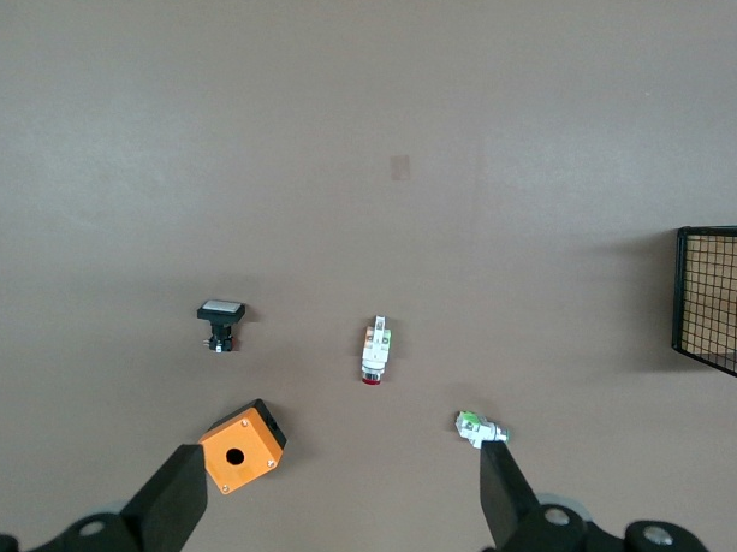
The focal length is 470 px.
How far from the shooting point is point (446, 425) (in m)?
0.609

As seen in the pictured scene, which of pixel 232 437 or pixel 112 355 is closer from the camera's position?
pixel 232 437

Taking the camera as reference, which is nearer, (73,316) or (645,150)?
(645,150)

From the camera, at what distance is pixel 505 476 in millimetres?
123

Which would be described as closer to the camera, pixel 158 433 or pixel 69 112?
pixel 69 112

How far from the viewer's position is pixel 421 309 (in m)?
0.590

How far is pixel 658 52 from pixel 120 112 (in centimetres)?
65.0

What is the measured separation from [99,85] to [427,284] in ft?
1.528

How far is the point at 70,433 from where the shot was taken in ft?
2.030

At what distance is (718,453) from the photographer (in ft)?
1.992

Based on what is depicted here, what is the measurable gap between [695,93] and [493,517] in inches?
24.52

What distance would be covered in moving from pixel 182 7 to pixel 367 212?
324 mm

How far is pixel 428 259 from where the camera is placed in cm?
58.2

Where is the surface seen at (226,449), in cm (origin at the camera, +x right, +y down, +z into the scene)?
(-16.6, 20.3, 54.5)

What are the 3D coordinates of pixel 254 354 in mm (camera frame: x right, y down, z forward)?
(-147, 100, 601)

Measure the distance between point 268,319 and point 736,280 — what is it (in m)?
0.547

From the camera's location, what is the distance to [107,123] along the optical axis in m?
0.567

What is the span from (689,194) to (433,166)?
1.050 ft

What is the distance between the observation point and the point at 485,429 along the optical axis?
57.2cm

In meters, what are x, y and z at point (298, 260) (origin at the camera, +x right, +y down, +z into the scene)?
(-0.087, -0.020, 0.585)

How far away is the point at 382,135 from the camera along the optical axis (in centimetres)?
56.4
